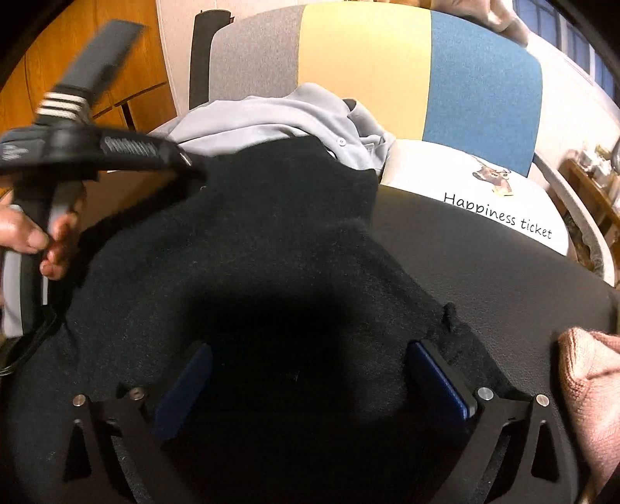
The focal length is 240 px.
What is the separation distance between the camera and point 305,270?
146 mm

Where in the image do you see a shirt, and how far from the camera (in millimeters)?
(271, 116), 481 millimeters

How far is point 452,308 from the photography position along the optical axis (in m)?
0.129

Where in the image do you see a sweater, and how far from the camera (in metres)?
(271,240), 0.163 metres

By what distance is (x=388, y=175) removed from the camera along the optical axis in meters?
0.461

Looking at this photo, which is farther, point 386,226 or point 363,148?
point 363,148

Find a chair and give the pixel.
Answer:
(368, 65)

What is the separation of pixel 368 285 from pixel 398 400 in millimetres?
69

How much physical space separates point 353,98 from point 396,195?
53.6cm

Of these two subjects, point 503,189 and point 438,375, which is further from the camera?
point 503,189

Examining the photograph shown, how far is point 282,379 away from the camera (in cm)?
10.8

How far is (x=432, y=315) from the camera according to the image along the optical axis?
0.418 feet

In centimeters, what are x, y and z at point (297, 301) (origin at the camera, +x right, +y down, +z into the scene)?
(-0.7, 1.7, 13.4)

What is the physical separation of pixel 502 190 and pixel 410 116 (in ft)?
1.102

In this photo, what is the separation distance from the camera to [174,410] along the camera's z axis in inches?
2.56

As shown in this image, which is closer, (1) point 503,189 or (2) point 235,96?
(1) point 503,189

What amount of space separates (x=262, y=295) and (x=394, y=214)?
14.0 cm

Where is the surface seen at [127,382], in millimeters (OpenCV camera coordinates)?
(-107, 65, 98)

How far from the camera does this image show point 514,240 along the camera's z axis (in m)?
0.178

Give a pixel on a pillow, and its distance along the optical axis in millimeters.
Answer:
[484,186], 368 millimeters

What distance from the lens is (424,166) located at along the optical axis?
0.425 metres
